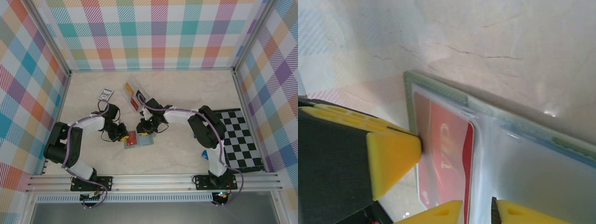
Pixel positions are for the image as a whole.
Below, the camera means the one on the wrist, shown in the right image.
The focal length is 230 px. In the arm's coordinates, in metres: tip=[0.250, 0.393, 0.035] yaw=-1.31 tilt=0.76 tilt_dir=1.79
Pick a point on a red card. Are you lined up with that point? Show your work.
Red card: pixel (444, 161)
Going straight down, the gripper lands at: (501, 192)
Error right in the image ≈ -0.043 m
Error up in the image ≈ -0.002 m
Image right, in the arm's axes = (cos(yaw), sin(yaw)) = (cos(-1.31), sin(-1.31)) = (0.258, -0.966)
Image up, in the arm's axes = (-sin(yaw), cos(yaw)) = (0.966, 0.258)
Move = error right × image right + error up × image up = -0.043 × (0.258, -0.966) + (-0.002) × (0.966, 0.258) = (-0.013, 0.041) m
Goal = tip + move = (0.250, 0.393) + (-0.013, 0.041) = (0.237, 0.434) m
Length of the move = √((-0.013)² + 0.041²) = 0.043 m
Lined up (within 0.02 m)? 0.043 ≥ 0.02, so no
